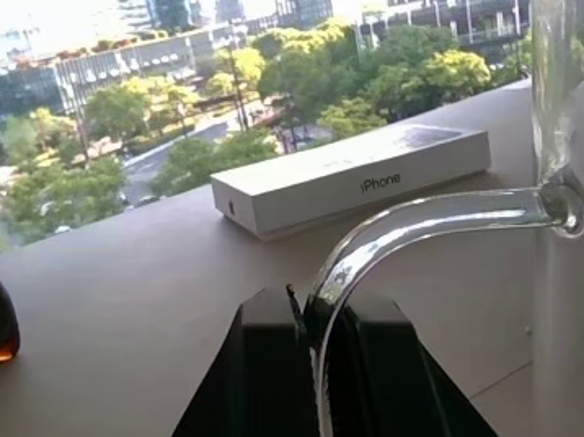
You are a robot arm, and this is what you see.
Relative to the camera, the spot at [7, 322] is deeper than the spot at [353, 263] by 22 cm.
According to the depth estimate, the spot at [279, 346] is 7 cm from the camera.
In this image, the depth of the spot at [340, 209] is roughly 44 cm.
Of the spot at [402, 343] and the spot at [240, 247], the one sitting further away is the spot at [240, 247].
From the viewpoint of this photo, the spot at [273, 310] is 8 cm away.
